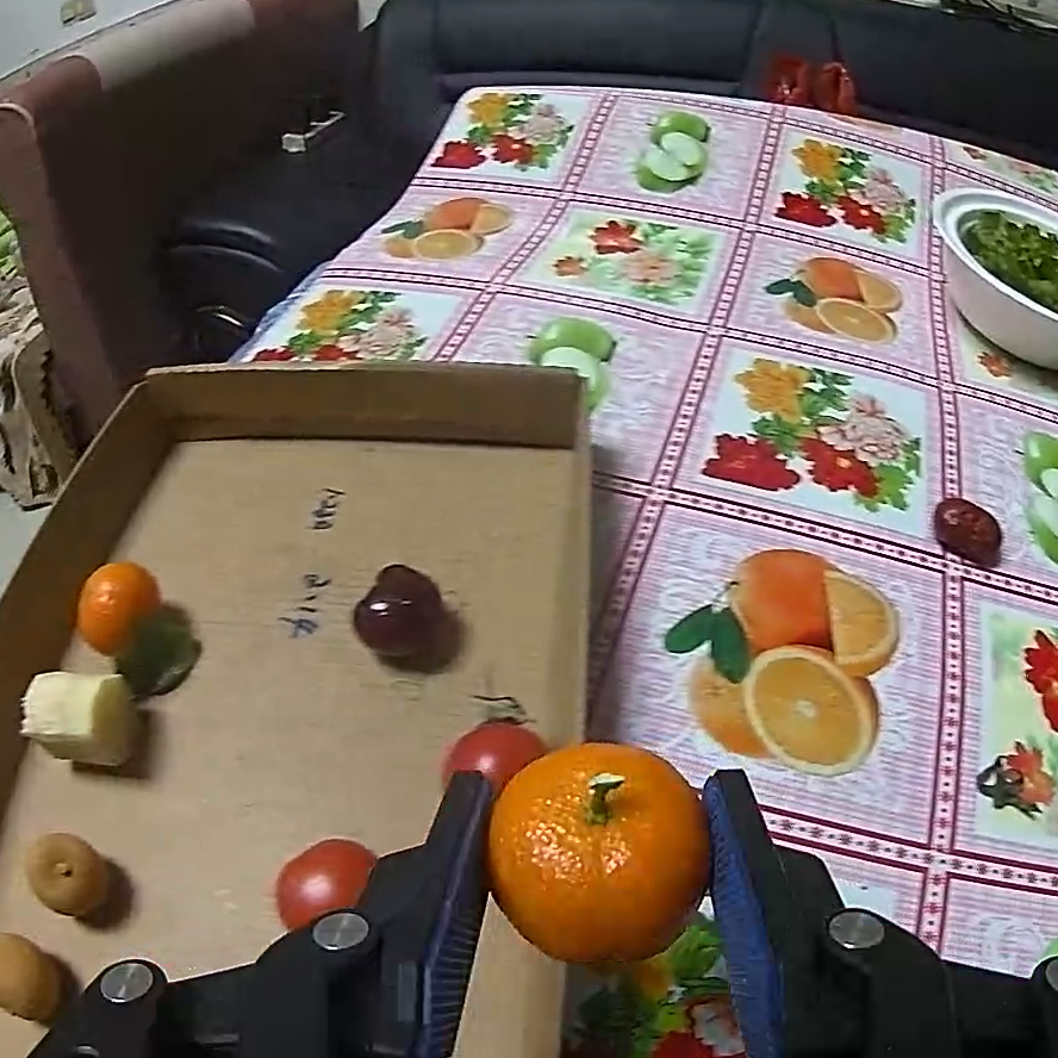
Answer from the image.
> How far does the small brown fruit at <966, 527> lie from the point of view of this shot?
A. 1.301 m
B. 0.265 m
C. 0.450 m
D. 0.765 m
B
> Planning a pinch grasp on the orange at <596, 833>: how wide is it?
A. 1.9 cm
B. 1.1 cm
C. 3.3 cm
C
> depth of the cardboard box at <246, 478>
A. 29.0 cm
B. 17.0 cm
A
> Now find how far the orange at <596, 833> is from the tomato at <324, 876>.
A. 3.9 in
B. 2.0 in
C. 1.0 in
A
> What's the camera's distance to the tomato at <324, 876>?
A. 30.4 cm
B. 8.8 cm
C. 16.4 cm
C
